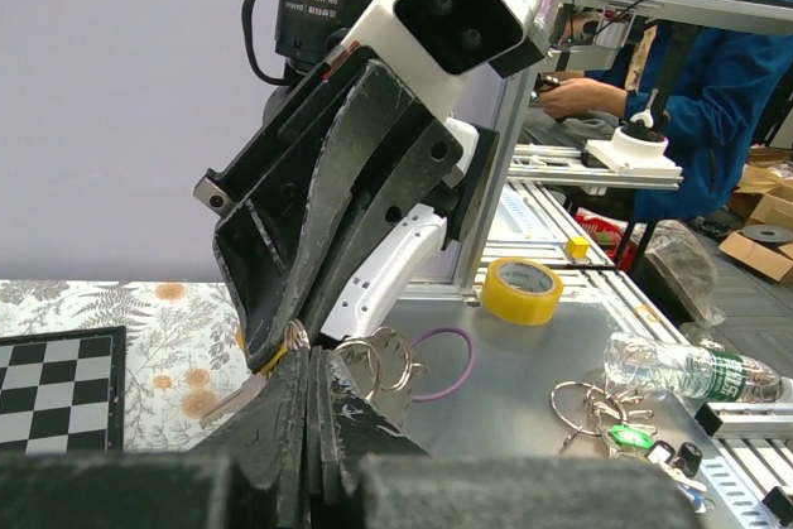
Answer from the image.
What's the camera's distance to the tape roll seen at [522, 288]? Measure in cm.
79.0 centimetres
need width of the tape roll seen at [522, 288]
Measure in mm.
101 millimetres
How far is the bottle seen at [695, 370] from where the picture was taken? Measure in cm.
64.0 centimetres
